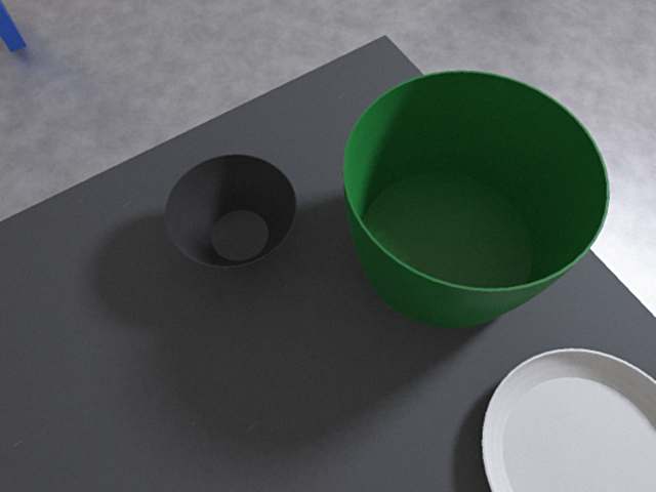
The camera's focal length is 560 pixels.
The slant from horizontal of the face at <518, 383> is 38°.
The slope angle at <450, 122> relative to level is 83°.
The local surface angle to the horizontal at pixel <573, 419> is 0°.
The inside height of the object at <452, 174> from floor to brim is 5.5 inches.
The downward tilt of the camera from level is 63°.
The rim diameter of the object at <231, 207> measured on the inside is 5.1 inches.
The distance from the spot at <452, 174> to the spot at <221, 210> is 10.4 inches.
